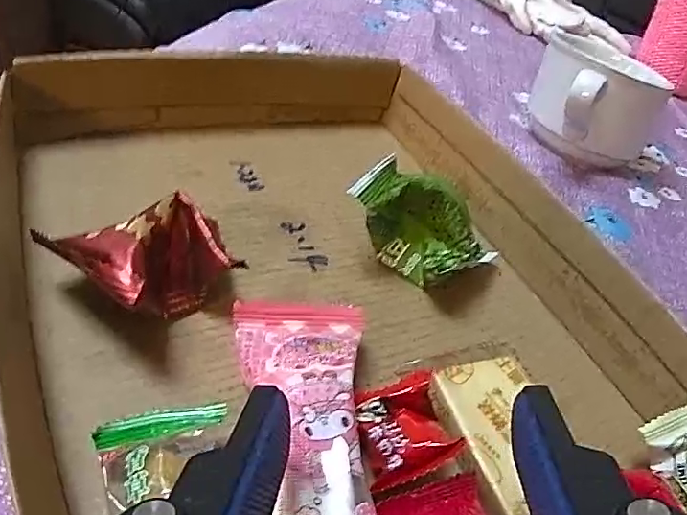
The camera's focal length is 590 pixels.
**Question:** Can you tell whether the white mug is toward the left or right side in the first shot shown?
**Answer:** right

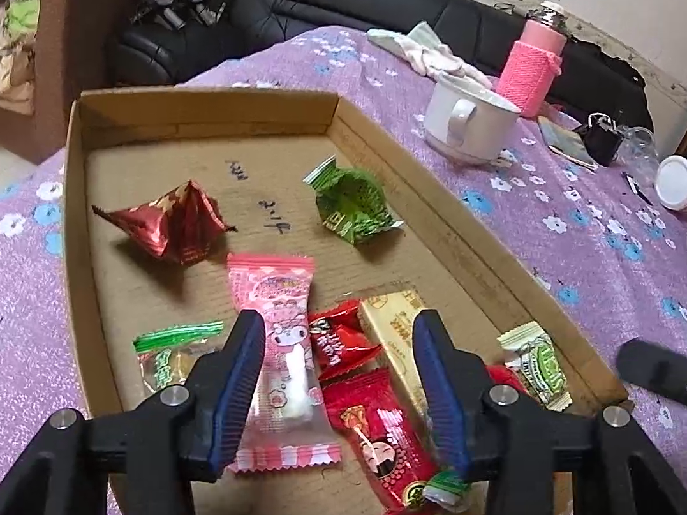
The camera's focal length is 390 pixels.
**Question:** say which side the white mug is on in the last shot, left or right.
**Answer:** right

